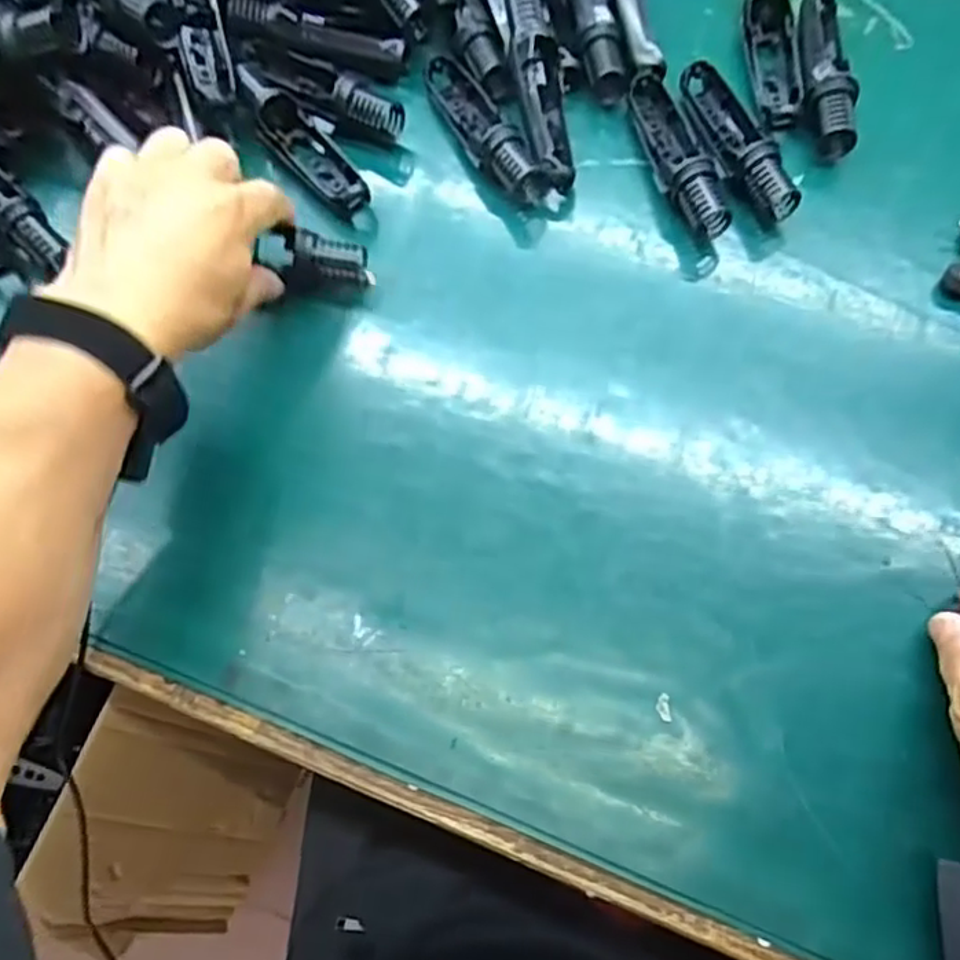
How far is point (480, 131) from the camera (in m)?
0.474
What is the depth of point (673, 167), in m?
0.461
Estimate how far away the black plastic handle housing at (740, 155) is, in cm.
47.6
